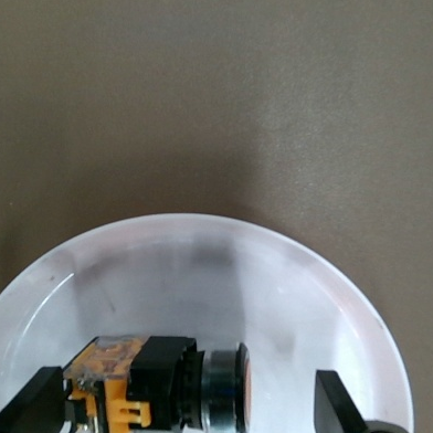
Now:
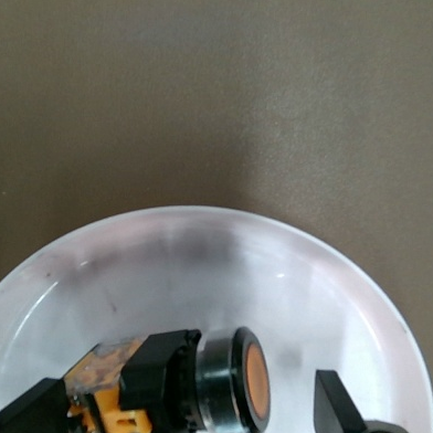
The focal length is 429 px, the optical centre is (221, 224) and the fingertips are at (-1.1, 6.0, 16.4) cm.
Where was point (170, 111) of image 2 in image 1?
[162, 125]
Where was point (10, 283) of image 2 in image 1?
[18, 285]
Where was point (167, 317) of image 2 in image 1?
[162, 316]
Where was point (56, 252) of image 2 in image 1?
[60, 256]
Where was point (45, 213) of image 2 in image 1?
[51, 220]
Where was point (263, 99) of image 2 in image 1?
[247, 113]
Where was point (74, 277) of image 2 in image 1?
[76, 280]
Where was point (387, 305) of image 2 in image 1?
[364, 304]
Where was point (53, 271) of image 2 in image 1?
[57, 274]
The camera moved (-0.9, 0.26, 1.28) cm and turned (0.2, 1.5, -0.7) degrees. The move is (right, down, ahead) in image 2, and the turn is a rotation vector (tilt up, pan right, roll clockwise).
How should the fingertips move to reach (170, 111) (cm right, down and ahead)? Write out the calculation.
Same point in image 1: (162, 125)
Lens distortion: small
Without the rotation = (162, 125) rotated by (-0.2, -1.5, 0.7) degrees = (152, 125)
Parallax in x = 152 - 170 = -18 px
Pixels from centre = 152 - 221 = -69 px
Depth = (focal length * move right - pixels from centre * move ahead) / parallax = (429 * (-0.9) - (-69) * 1.28) / (-18) = (-386.1 - (-88.32)) / (-18) = -297.78 / (-18) = 16.5 cm
Right of the camera = (x - centre x) * depth / focal length = (170 - 221) * 16.5 / 429 = -2.0 cm
Down from the camera = (y - centre y) * depth / focal length = (111 - 224) * 16.5 / 429 = -4.3 cm
Offset = (right, down, depth) - fingertips = (-2.0, -4.3, 16.5) - (-1.1, 6.0, 16.4) = (-0.9, -10.3, 0.1) cm
Would the fingertips close on that exact spot? no
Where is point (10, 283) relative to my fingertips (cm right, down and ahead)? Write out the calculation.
Same point in image 1: (18, 285)
Lens distortion: small
Without the rotation = (18, 285) rotated by (-0.2, -1.5, 0.7) degrees = (3, 285)
Parallax in x = 3 - 10 = -7 px, too small to triangulate
Depth by eye ~ 14.8 cm
Right of the camera = (x - centre x) * depth / focal length = (10 - 221) * 14.8 / 429 = -7.3 cm
Down from the camera = (y - centre y) * depth / focal length = (283 - 224) * 14.8 / 429 = 2.0 cm
Offset = (right, down, depth) - fingertips = (-7.3, 2.0, 14.8) - (-1.1, 6.0, 16.4) = (-6.2, -4.0, -1.6) cm
Would the fingertips close on that exact spot? no
